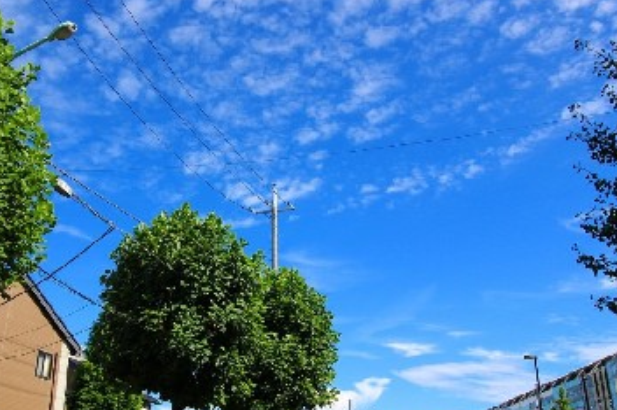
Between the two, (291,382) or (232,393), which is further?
(291,382)

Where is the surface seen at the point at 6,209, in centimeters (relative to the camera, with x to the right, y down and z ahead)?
(-502, 7, 1071)

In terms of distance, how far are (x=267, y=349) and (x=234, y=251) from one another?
621cm

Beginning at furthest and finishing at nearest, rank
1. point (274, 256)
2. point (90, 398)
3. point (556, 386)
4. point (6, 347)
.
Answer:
point (556, 386) → point (90, 398) → point (274, 256) → point (6, 347)

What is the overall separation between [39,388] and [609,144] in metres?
25.4

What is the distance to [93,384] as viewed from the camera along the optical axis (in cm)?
3991

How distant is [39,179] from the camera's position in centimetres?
1126

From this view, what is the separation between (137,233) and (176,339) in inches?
157

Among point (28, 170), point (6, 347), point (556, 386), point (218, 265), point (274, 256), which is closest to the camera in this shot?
point (28, 170)

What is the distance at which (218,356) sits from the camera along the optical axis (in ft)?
64.9

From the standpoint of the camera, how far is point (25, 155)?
11.2 meters

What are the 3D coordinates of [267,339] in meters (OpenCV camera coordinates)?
(-1.61, 5.18, 25.41)

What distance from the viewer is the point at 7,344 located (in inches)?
1041

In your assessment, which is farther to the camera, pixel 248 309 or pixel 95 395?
pixel 95 395

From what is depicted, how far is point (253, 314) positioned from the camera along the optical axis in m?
21.0

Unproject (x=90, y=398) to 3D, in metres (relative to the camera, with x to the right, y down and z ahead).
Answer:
(-13.47, 11.96, 39.59)

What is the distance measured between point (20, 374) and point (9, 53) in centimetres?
1957

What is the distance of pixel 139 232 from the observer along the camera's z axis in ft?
68.2

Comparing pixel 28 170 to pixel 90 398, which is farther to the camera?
pixel 90 398

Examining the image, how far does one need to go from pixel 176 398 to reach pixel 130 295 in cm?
363

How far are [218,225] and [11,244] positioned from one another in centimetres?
1046

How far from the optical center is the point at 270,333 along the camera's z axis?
2749cm

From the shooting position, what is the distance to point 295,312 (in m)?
29.0
